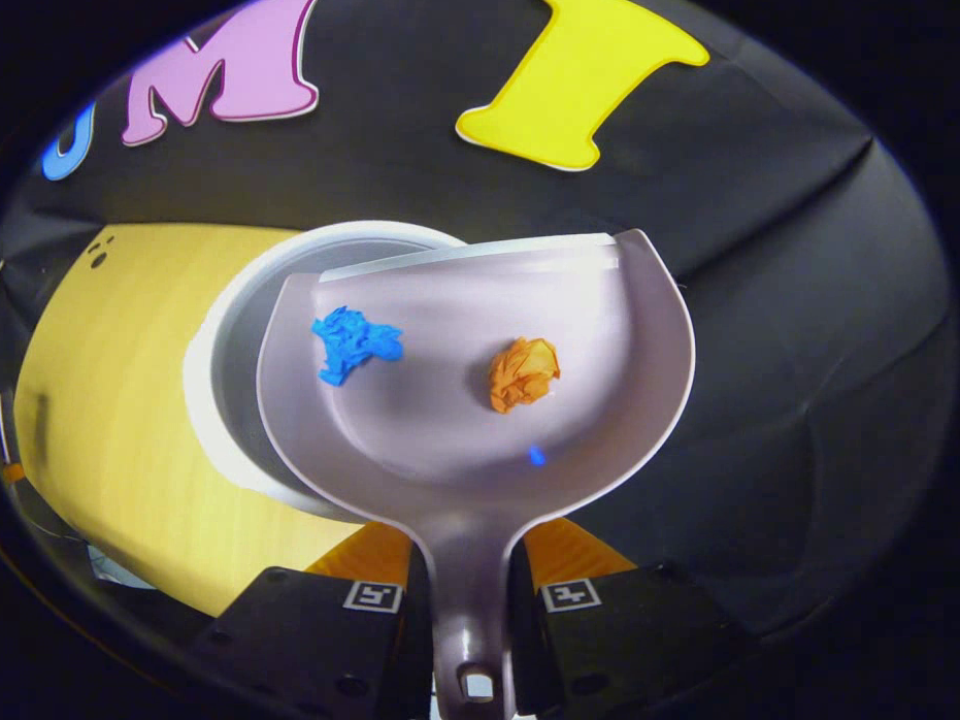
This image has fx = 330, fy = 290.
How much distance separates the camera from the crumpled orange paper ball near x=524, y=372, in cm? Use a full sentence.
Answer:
The crumpled orange paper ball near x=524, y=372 is at a depth of 15.2 centimetres.
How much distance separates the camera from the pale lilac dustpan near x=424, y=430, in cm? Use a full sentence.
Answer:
The pale lilac dustpan near x=424, y=430 is at a depth of 15.8 centimetres.
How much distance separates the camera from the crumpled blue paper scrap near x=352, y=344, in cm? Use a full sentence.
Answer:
The crumpled blue paper scrap near x=352, y=344 is at a depth of 17.0 centimetres.
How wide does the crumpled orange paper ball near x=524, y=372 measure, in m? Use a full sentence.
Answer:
Measured across, the crumpled orange paper ball near x=524, y=372 comes to 0.035 metres.
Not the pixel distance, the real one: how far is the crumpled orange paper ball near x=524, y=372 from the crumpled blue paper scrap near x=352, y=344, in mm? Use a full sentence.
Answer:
In the real scene, the crumpled orange paper ball near x=524, y=372 and the crumpled blue paper scrap near x=352, y=344 are separated by 92 millimetres, point to point.
